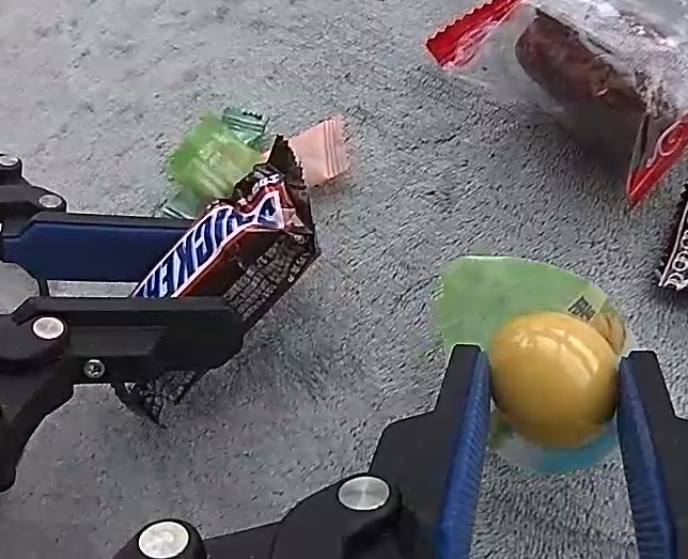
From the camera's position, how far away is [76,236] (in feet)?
0.558

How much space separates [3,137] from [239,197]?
210 millimetres

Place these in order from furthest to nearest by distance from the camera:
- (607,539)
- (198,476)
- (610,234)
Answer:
(198,476) → (610,234) → (607,539)

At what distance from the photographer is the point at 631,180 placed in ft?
0.443

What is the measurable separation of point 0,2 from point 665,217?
44.7 cm

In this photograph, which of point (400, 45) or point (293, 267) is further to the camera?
point (400, 45)

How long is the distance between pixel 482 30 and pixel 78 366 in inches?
5.14

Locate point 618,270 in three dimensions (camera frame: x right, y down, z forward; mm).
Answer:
(66, -1, 149)

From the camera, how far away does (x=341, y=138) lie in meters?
0.194

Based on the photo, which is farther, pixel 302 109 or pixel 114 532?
pixel 302 109

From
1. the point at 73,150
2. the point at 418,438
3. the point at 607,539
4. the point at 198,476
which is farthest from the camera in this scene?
the point at 73,150

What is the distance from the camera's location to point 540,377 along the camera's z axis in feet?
0.385

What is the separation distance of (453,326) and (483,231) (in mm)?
37

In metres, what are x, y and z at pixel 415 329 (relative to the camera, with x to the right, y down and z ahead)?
(0.018, 0.013, 0.168)

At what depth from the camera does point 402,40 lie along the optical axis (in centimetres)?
20.8

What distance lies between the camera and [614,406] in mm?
116

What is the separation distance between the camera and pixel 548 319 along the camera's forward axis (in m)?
0.123

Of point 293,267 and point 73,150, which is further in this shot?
point 73,150

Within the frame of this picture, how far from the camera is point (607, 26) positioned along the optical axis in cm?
13.8

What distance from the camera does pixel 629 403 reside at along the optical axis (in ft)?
0.325

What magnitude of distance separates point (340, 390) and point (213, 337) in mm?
36

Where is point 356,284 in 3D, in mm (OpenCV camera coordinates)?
(3, 1, 180)

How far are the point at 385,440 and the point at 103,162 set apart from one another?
200 millimetres
